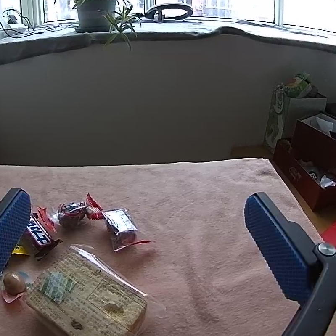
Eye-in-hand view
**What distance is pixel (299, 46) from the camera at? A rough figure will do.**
81 cm.

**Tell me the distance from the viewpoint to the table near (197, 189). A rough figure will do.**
42 cm.

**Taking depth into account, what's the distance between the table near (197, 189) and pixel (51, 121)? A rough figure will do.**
63 cm.

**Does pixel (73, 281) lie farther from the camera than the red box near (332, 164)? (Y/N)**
N.

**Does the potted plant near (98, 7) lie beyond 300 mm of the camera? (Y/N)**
Y.

